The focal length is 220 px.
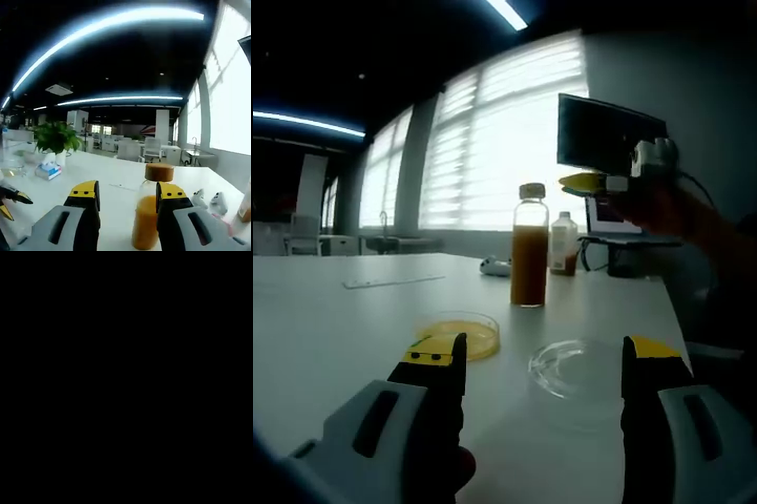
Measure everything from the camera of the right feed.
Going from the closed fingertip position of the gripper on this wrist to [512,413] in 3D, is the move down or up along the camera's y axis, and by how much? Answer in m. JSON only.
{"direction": "down", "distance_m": 0.076}

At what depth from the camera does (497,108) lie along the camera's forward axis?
168.5 cm

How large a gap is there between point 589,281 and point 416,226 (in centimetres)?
214.3

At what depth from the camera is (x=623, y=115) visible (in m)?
0.838

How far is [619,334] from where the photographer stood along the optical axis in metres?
0.262

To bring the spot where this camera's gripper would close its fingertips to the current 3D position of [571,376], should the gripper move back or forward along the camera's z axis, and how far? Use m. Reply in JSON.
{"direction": "forward", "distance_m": 0.059}

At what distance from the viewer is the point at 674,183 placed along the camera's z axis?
0.253 m

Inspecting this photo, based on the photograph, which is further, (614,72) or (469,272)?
(614,72)

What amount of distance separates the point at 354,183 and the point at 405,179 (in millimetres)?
2813

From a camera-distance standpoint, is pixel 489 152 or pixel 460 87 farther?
pixel 460 87

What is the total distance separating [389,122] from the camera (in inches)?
120.75

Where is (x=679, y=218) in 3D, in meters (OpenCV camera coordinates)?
(0.253, -0.048, 0.253)

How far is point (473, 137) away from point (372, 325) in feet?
6.390

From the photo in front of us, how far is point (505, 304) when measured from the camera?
42.7cm

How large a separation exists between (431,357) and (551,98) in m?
1.805

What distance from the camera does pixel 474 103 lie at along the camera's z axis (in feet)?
6.111

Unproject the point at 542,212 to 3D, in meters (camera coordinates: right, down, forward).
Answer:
(0.068, -0.073, 0.402)

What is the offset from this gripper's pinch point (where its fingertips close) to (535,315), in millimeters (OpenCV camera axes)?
(33, 60, 238)

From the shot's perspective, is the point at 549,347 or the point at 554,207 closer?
the point at 549,347

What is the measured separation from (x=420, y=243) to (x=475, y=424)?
1968mm

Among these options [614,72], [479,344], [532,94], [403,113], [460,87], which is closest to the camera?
[479,344]

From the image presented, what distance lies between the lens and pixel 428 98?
92.54 inches

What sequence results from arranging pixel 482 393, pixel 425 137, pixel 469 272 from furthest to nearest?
pixel 425 137 > pixel 469 272 > pixel 482 393

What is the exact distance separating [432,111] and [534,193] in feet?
8.797

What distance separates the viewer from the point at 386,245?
1.913 meters

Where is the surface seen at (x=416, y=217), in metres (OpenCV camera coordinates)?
(-1.005, -0.381, 2.346)

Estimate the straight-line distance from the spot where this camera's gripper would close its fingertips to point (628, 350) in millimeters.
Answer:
56
